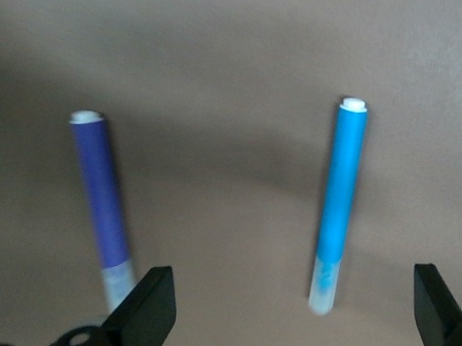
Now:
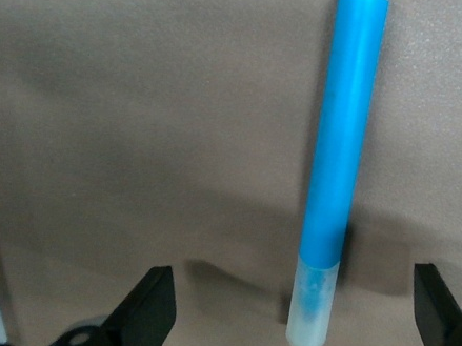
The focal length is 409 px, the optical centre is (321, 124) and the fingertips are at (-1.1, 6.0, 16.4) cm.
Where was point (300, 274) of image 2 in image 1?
[317, 266]
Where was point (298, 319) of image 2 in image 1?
[316, 293]
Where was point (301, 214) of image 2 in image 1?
[317, 230]
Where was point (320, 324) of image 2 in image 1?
[329, 296]
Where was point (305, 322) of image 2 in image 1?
[320, 295]
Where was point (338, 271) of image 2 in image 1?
[340, 264]
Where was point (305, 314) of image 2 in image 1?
[320, 290]
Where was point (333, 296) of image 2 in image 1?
[337, 279]
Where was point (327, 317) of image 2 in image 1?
[334, 292]
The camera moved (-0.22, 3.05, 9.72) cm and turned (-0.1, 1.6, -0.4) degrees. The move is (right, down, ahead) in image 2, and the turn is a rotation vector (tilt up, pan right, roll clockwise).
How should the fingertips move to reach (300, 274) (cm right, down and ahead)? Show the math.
In image 1: (317, 266)
Lens distortion: small
Without the rotation = (317, 266) rotated by (0.1, -1.6, 0.4) degrees = (305, 265)
Shift in y = 265 - 274 = -9 px, too small to triangulate
Depth ≈ 14.2 cm
Right of the camera = (x - centre x) × depth / focal length = (300 - 321) × 14.2 / 409 = -0.7 cm
Down from the camera = (y - centre y) × depth / focal length = (274 - 124) × 14.2 / 409 = 5.2 cm
From the fingertips = (right, down, depth) - fingertips = (-0.7, 5.2, 14.2) - (-1.1, 6.0, 16.4) = (0.4, -0.8, -2.2) cm
Between the fingers? yes
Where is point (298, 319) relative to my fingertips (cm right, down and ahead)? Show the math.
In image 1: (316, 293)
Lens distortion: small
Without the rotation = (316, 293) rotated by (0.1, -1.6, 0.4) degrees = (303, 292)
Shift in y = 292 - 319 = -27 px
Pixels from centre = 292 - 124 = 168 px
Depth = (focal length × move down - pixels from centre × move ahead) / shift = (409 × 3.05 - 168 × 9.72) / (-27) = (1247.45 - 1632.96) / (-27) = -385.51 / (-27) = 14.3 cm
Right of the camera = (x - centre x) × depth / focal length = (298 - 321) × 14.3 / 409 = -0.8 cm
Down from the camera = (y - centre y) × depth / focal length = (319 - 124) × 14.3 / 409 = 6.8 cm
From the fingertips = (right, down, depth) - fingertips = (-0.8, 6.8, 14.3) - (-1.1, 6.0, 16.4) = (0.3, 0.8, -2.1) cm
Between the fingers? yes
